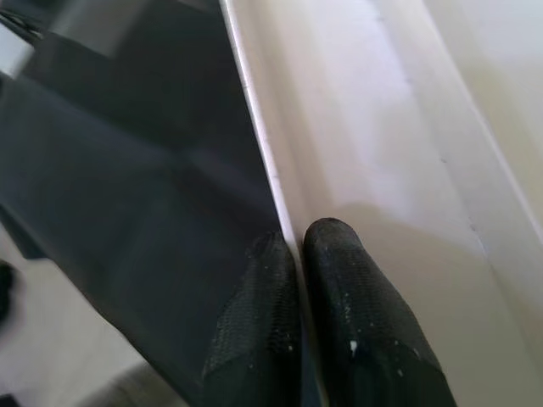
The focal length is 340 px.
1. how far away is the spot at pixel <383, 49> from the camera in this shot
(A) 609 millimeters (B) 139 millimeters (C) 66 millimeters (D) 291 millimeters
B
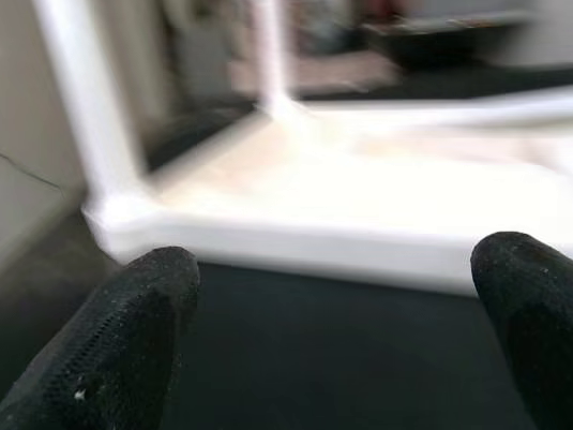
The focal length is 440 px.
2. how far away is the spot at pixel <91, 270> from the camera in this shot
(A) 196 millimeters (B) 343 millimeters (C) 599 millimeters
B
